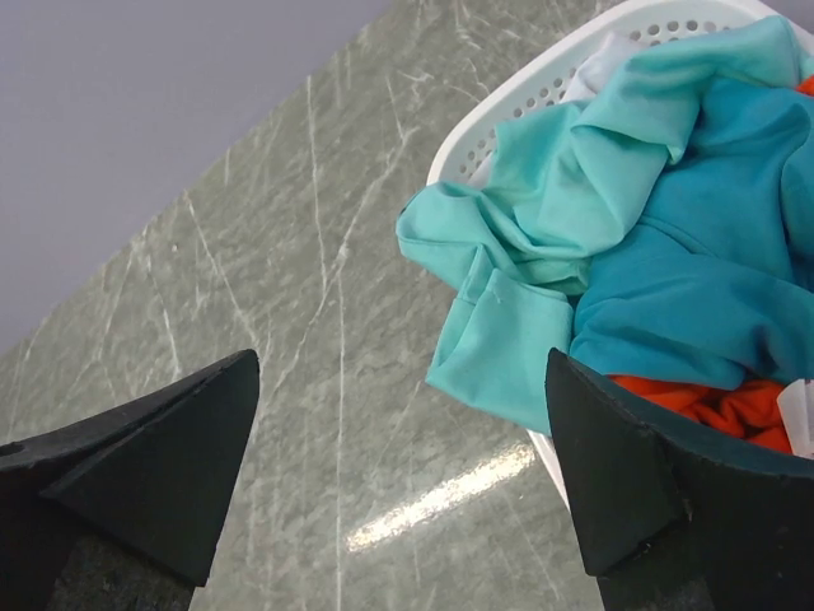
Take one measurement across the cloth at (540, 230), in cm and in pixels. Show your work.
Physical span ~ 23.2 cm
Edge pixels: (432, 383), (675, 42)
Span in pixels = sqrt((675 - 432)**2 + (383 - 42)**2) = 419 px
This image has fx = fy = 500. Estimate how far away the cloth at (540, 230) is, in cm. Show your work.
Depth = focal length * physical span / span in pixels = 500 * 23.2 / 419 = 27.7 cm
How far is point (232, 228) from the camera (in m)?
0.622
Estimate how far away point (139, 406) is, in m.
0.099
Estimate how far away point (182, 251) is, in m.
0.663
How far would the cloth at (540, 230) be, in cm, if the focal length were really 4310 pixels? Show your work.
Depth = focal length * physical span / span in pixels = 4310 * 23.2 / 419 = 238.6 cm
